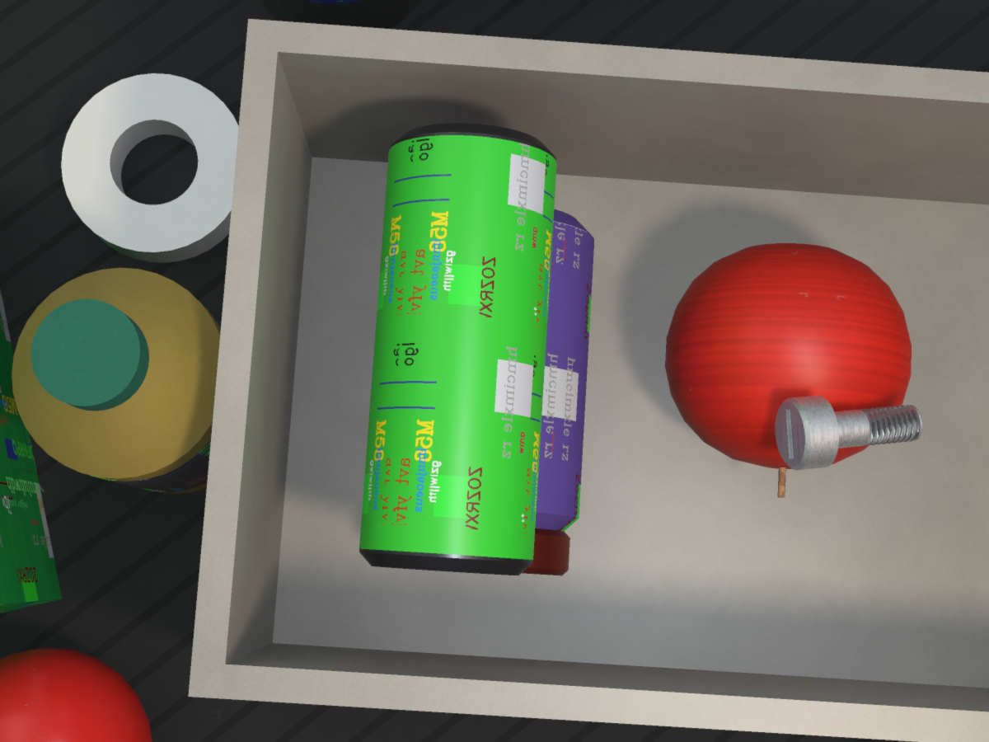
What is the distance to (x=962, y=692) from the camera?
51.0 cm

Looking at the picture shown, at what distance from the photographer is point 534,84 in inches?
18.29

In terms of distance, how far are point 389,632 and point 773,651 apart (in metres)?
0.14

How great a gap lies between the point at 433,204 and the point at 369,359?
0.12m

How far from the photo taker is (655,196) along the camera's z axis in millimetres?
568

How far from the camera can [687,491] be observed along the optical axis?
1.817ft

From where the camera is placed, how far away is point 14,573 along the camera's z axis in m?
0.49

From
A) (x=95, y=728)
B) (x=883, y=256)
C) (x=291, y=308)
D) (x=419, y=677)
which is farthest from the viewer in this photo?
(x=883, y=256)

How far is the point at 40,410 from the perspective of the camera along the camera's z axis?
443 mm

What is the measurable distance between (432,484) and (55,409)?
0.367 feet

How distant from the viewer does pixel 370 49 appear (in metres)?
0.45

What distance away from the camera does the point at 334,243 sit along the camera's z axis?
56.2 centimetres

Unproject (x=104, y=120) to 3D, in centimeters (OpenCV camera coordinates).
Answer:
(-14.3, -9.1, 54.8)

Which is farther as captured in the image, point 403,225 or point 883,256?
point 883,256

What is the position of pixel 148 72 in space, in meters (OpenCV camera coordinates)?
(-0.132, -0.114, 0.571)

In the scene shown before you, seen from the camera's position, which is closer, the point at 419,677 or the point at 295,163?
the point at 419,677

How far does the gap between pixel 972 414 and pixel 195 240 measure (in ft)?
0.97
